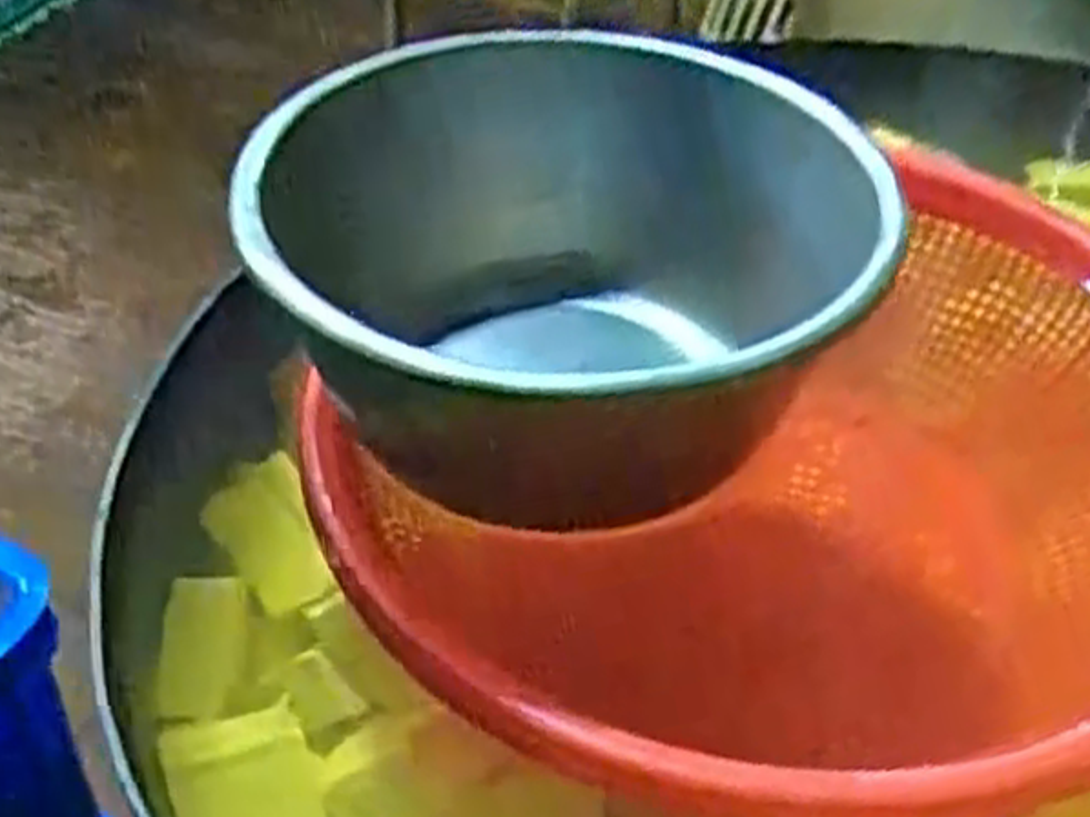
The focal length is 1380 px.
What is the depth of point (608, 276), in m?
0.402
